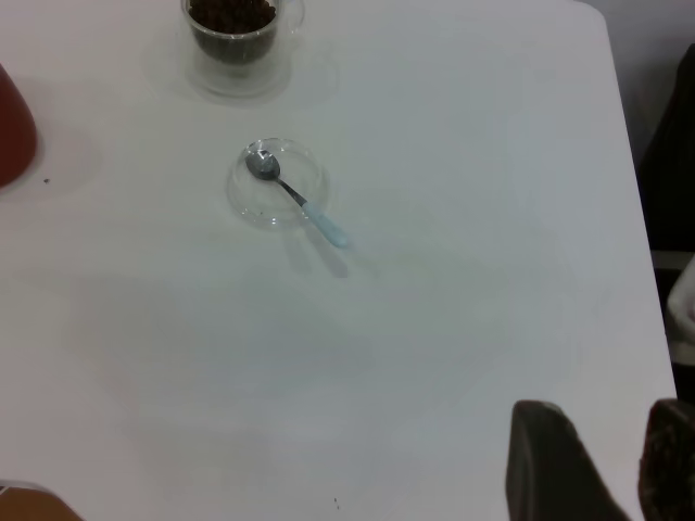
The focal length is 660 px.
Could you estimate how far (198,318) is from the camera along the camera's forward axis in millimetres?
502

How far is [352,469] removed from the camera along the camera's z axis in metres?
0.46

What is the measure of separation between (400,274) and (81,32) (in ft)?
1.30

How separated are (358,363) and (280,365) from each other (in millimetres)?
58

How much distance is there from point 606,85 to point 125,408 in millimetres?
540

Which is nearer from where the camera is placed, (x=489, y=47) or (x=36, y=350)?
(x=36, y=350)

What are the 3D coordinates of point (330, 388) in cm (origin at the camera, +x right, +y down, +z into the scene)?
(-0.8, 8.9, 48.3)

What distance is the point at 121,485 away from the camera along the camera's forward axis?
0.44m

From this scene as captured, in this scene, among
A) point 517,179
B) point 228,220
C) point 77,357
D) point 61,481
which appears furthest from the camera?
point 517,179

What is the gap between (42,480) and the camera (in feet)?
1.43

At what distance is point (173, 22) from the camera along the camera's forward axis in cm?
66.2

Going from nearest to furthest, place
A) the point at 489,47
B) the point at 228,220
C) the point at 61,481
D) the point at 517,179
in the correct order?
the point at 61,481
the point at 228,220
the point at 517,179
the point at 489,47

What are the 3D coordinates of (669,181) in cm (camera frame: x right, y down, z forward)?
(48.3, -12.6, 98.3)

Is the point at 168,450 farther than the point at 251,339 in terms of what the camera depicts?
No

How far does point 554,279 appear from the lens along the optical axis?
54.6 cm

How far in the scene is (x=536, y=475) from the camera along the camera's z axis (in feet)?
0.32

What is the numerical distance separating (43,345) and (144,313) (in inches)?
2.86

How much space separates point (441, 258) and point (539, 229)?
3.68 inches

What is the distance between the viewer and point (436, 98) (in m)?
0.64

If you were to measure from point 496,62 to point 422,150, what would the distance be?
0.475 ft

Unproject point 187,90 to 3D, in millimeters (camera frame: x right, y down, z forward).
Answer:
(-144, -165, 618)

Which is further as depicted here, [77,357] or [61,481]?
[77,357]

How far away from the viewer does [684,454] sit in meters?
0.11
